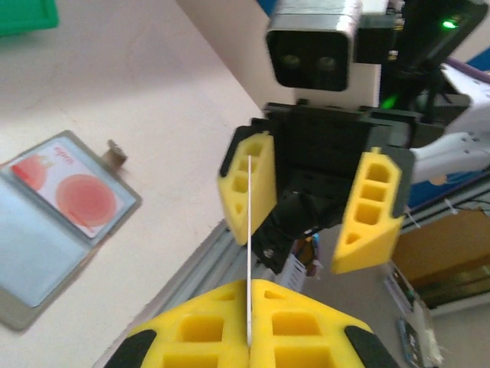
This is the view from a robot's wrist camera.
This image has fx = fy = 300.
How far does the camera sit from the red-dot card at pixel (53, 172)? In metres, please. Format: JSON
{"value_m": 0.263}
